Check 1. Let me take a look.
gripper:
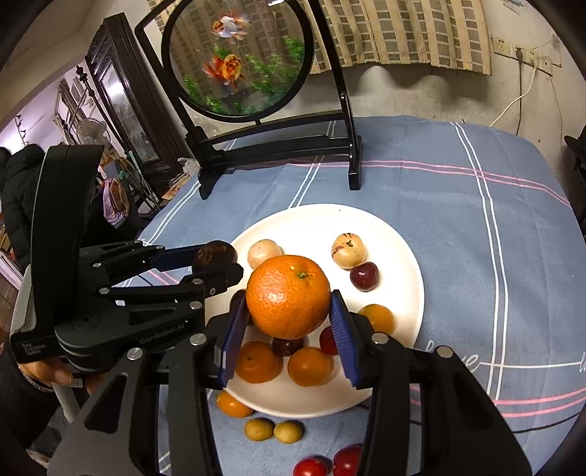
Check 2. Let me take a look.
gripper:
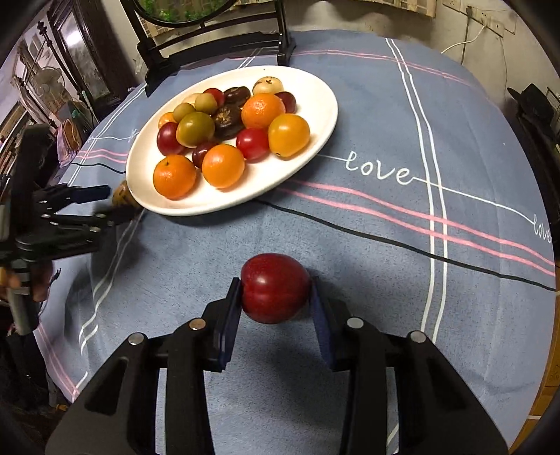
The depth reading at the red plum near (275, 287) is 10.1 cm.
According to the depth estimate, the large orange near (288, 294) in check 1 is 10.1 cm from the camera.
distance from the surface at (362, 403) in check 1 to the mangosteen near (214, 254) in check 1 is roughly 19.1 cm
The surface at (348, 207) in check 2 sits 16.9 cm from the camera.
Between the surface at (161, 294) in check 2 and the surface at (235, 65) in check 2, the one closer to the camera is the surface at (161, 294) in check 2.
